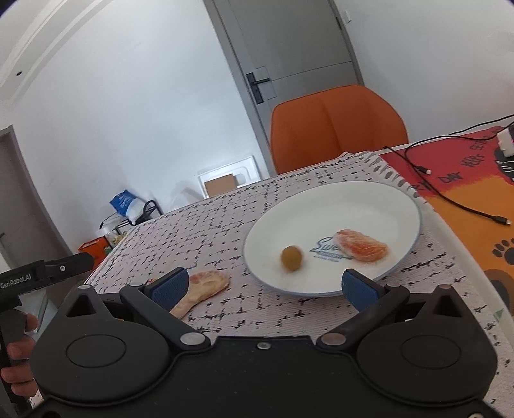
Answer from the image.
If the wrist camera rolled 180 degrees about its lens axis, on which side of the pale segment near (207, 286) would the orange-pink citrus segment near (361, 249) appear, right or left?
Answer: Left
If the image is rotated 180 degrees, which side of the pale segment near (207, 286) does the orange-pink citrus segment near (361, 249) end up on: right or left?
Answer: Left
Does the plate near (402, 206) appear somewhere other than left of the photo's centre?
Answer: Yes
